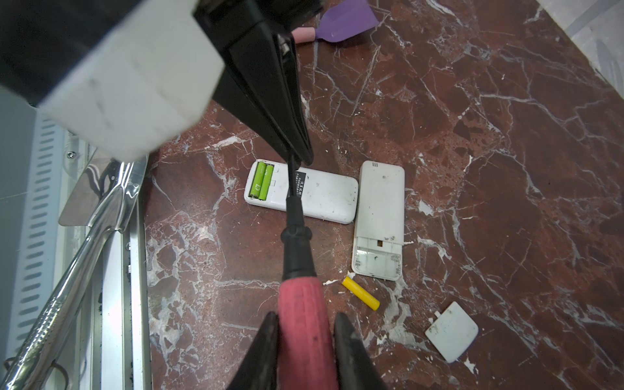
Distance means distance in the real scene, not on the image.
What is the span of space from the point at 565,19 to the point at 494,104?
258mm

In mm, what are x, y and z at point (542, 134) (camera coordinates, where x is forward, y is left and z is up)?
(313, -340, 84)

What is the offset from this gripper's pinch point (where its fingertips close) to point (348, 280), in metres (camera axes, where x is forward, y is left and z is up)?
(0.146, -0.050, -0.036)

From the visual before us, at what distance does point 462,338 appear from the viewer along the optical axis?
0.227 meters

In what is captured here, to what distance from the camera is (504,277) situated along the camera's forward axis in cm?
25.2

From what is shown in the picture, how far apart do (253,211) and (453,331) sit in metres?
0.250

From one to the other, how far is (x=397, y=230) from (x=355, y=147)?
0.117 metres

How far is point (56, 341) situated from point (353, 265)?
0.955ft

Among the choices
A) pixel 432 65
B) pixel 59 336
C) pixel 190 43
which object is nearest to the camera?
pixel 190 43

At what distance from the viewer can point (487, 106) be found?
32.7cm

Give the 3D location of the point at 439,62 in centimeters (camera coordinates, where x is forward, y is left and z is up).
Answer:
(35.2, -21.7, 20.1)

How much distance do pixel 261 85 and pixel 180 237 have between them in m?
0.213

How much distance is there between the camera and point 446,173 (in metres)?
0.292

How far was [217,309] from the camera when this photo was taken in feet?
0.774

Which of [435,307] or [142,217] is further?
[142,217]

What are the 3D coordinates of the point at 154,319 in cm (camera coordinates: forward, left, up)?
(23.2, 15.7, -12.2)

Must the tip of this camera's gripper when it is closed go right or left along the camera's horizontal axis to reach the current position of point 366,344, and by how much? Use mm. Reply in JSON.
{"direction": "right", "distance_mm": 66}

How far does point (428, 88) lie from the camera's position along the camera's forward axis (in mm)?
336

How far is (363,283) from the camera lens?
247mm

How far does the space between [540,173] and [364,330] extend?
1.008 feet

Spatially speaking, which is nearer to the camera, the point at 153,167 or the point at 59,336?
the point at 59,336

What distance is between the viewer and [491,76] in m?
0.345

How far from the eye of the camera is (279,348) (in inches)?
3.09

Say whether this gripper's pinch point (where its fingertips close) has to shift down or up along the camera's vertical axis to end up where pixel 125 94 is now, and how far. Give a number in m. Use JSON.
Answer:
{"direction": "up", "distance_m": 0.070}

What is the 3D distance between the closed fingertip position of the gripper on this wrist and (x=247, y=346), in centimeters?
17.1

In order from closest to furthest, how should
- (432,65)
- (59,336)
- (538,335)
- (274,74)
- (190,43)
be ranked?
(190,43)
(274,74)
(59,336)
(538,335)
(432,65)

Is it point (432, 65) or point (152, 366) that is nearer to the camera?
point (152, 366)
